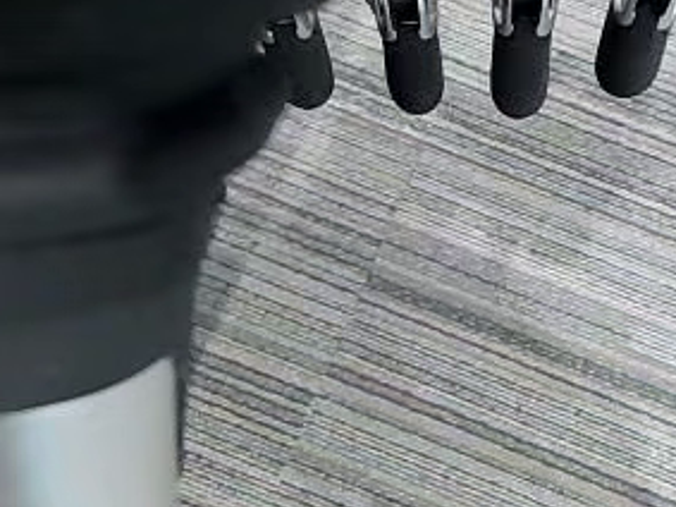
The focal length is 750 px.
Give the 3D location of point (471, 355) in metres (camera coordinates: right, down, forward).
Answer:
(0.097, 0.074, 0.534)

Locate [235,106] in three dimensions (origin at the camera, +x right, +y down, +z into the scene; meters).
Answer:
(-0.009, -0.013, 0.069)

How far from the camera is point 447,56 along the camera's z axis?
589 mm

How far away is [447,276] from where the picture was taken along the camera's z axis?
54.9 centimetres

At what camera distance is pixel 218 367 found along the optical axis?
562mm

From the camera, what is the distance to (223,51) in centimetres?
6.5

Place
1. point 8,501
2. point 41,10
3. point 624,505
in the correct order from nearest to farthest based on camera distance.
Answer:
point 41,10 → point 8,501 → point 624,505

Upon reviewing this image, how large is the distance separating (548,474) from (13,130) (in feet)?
1.659

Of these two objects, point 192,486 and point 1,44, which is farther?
point 192,486

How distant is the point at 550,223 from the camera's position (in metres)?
0.546

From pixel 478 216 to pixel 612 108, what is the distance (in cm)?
13.5

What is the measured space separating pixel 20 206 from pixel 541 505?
50.2 cm

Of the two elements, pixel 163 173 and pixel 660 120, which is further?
pixel 660 120

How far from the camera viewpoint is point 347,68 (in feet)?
1.969

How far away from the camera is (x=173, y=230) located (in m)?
0.073

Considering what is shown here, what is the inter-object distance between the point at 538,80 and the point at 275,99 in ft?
0.400

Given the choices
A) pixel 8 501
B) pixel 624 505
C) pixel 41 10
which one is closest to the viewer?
pixel 41 10

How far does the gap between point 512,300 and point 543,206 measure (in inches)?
2.97

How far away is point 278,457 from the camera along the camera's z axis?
21.23 inches

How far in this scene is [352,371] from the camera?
54.5cm

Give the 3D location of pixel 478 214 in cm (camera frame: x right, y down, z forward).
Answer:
(10.6, -3.0, 55.6)

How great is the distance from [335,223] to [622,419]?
255mm
